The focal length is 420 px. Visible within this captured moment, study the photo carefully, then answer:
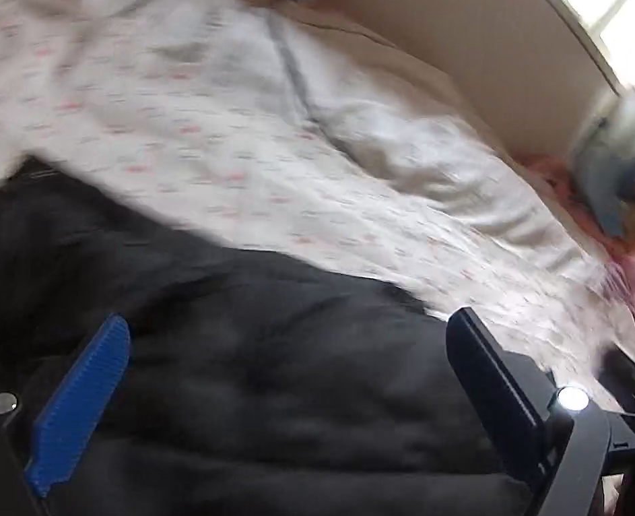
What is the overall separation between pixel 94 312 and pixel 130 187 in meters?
0.160

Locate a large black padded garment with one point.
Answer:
[260,399]

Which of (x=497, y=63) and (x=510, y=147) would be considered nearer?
(x=497, y=63)

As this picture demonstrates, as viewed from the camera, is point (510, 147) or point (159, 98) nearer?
point (159, 98)

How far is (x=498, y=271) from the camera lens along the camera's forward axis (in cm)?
62.2

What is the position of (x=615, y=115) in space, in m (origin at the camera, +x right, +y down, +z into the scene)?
(0.891, -0.378, 0.941)

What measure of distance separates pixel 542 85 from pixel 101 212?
44.05 inches

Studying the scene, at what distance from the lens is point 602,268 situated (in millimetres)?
900

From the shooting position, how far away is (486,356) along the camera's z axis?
9.0cm

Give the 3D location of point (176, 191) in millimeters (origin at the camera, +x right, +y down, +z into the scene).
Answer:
(-117, -54, 328)

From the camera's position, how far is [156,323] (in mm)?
184

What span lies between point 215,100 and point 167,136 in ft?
0.332

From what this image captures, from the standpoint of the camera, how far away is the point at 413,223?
0.539 m

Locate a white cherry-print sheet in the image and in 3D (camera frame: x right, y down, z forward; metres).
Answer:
[166,130], at (-0.142, -0.118, 0.360)

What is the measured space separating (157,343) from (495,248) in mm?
625

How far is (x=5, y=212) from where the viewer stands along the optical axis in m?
0.179

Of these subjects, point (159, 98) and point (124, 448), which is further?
point (159, 98)

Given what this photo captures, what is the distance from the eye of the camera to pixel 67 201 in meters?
0.209

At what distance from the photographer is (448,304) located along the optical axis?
42.0 centimetres
